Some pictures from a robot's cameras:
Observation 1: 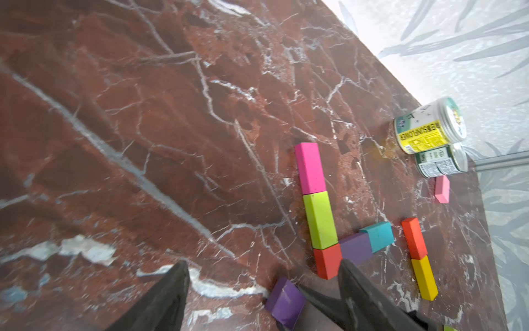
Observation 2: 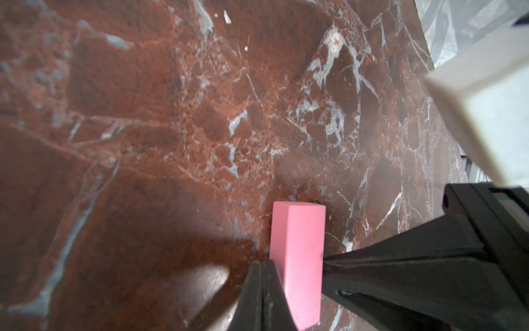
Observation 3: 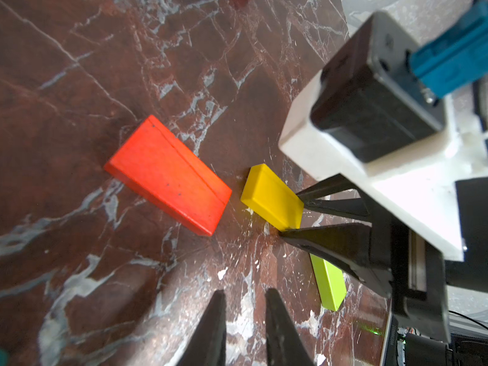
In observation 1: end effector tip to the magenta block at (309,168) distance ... 15.2 centimetres
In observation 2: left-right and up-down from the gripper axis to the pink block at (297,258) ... right by 1.8 centimetres, then up by 0.5 centimetres
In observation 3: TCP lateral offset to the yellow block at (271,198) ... right by 1.9 centimetres
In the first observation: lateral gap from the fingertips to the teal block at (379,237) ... right by 16.9 centimetres
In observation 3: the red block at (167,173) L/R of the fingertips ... left
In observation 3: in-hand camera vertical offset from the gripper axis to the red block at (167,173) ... up by 4.7 centimetres
